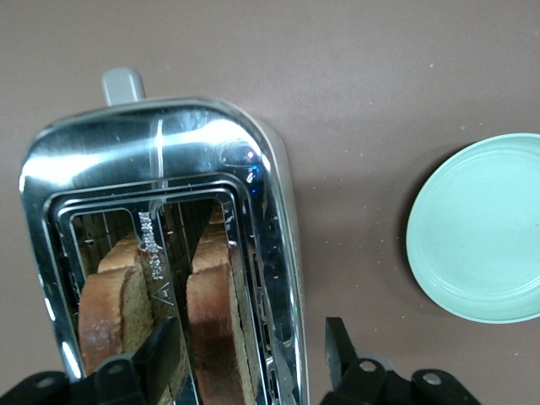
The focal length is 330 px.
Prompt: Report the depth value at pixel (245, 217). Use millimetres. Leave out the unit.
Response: 176

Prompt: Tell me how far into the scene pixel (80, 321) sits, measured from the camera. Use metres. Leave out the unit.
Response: 0.151

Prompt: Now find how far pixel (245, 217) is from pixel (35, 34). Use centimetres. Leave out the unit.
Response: 33.8

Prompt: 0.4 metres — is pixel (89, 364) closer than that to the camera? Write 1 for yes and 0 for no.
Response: 1

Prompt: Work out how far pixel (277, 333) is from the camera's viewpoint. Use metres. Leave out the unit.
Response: 0.188

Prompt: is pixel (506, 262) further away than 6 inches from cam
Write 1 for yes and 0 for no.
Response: 1

